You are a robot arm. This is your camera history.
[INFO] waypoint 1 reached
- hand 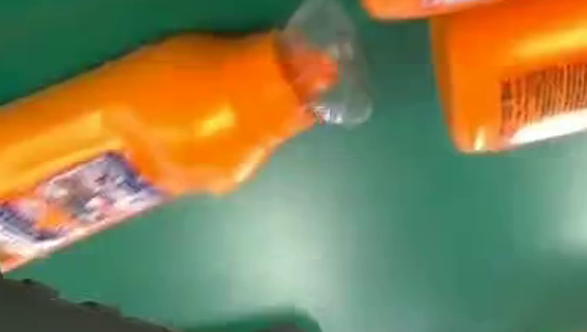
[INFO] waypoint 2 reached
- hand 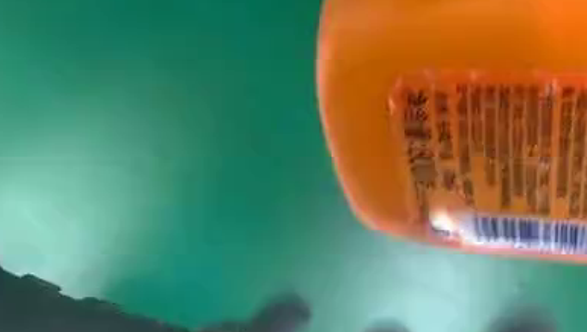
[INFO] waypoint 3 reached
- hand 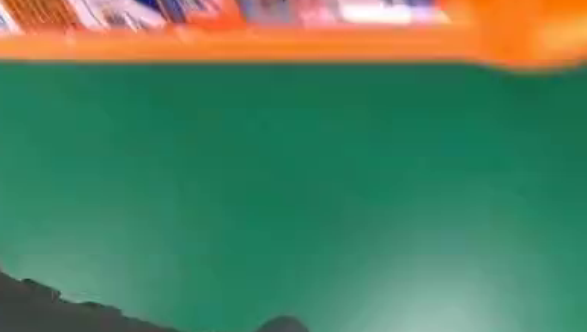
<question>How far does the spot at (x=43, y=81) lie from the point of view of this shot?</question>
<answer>0.307m</answer>
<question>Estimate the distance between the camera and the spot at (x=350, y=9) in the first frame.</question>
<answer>0.330m</answer>
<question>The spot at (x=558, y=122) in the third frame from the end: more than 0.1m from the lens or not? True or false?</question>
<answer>true</answer>
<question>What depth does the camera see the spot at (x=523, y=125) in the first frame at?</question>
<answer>0.280m</answer>
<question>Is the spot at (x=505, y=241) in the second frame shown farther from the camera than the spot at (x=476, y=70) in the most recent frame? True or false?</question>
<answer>false</answer>
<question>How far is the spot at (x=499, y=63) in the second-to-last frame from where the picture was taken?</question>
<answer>0.118m</answer>
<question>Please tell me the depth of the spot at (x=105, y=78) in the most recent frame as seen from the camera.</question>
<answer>0.296m</answer>
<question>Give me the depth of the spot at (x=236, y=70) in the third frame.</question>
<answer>0.270m</answer>
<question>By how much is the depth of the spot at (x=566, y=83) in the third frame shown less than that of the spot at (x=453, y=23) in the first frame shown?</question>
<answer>0.042m</answer>
